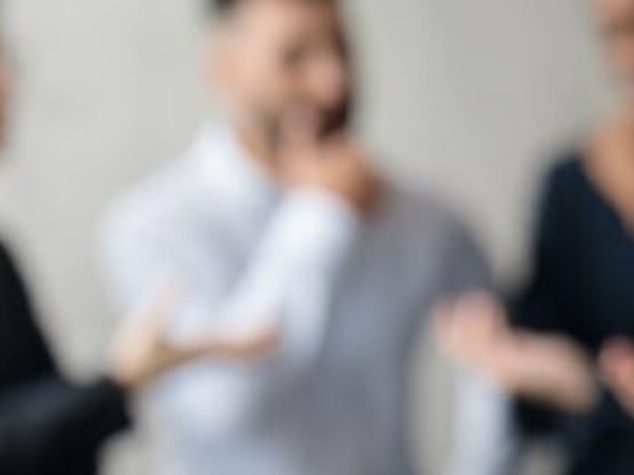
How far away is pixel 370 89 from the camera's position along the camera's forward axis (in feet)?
14.6

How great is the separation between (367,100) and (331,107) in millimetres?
562

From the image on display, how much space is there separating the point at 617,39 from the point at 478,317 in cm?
67

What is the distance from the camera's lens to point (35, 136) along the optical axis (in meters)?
4.50

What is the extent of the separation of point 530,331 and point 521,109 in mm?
523

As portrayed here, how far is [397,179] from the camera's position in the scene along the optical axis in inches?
162

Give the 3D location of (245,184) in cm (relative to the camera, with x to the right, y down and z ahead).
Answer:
(-10, -8, 387)

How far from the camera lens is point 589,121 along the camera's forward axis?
14.4 ft

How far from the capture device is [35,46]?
449cm

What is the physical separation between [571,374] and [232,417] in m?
0.49

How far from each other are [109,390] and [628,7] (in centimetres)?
123

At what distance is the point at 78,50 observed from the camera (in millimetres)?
4482

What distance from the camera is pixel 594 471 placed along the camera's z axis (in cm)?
389

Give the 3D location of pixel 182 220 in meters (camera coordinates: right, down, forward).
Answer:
(-0.20, -0.02, 3.84)

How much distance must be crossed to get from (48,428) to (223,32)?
974mm

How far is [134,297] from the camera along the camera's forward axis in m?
3.87

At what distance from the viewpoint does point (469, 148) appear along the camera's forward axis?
174 inches

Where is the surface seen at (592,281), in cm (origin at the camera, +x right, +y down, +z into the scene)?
(42, 7, 397)
